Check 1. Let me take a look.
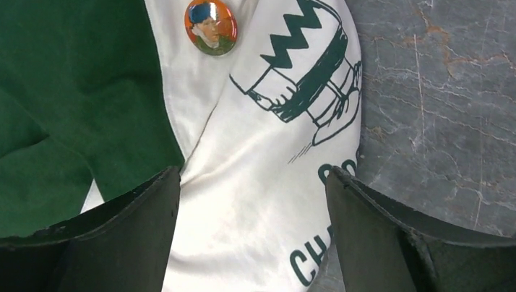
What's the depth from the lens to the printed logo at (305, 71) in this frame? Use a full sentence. The depth of the printed logo at (305, 71) is 20.7 centimeters.
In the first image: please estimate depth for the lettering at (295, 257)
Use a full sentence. The depth of the lettering at (295, 257) is 24.2 centimeters.
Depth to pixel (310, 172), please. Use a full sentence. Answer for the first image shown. Pixel (310, 172) sits 23.2 centimeters from the camera.
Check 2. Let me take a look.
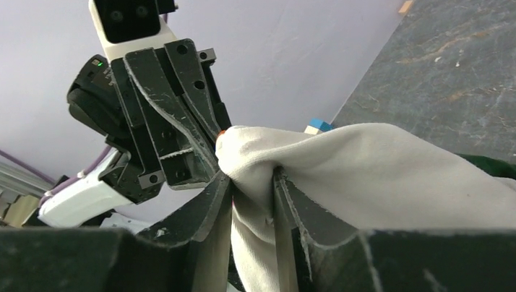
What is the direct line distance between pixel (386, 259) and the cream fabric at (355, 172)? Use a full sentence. A straight line from pixel (386, 259) to the cream fabric at (355, 172) would be 10.4 centimeters long.
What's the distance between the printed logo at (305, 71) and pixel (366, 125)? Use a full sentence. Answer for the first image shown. The direct distance between the printed logo at (305, 71) and pixel (366, 125) works out to 7.0 centimeters.
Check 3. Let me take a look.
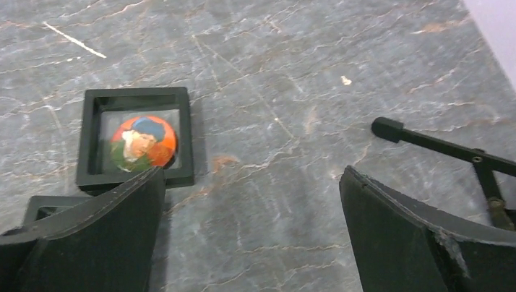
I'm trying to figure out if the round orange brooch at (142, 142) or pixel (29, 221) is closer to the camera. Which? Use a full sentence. The nearer to the camera, of the round orange brooch at (142, 142) and pixel (29, 221), is pixel (29, 221).
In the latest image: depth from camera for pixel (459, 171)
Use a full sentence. Along the camera's viewing axis, pixel (459, 171) is 23.4 centimeters out.
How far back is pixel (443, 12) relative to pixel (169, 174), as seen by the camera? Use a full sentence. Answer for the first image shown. From the camera, pixel (443, 12) is more distant than pixel (169, 174) by 9.1 centimeters.
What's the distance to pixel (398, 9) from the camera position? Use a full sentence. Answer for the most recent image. The range from the camera to pixel (398, 9) is 30.0 centimeters.
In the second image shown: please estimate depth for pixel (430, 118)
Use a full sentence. The camera is separated from pixel (430, 118) by 43.5 centimeters.
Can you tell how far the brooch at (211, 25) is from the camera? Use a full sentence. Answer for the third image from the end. From the lens, the brooch at (211, 25) is about 22.5 centimeters away.
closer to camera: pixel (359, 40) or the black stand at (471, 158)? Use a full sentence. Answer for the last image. When pixel (359, 40) and the black stand at (471, 158) are compared by distance to the camera, the closer is the black stand at (471, 158).
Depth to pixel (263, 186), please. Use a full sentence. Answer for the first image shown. The distance between the lens and pixel (263, 186) is 23.5 centimeters.
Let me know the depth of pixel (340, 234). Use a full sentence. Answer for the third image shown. The distance from the camera to pixel (340, 234) is 20.8 centimeters.
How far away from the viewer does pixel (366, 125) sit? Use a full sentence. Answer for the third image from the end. The camera's distance to pixel (366, 125) comes out to 23.9 centimeters.
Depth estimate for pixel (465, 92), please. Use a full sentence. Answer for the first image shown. The estimated depth of pixel (465, 92) from the camera is 22.3 centimeters.
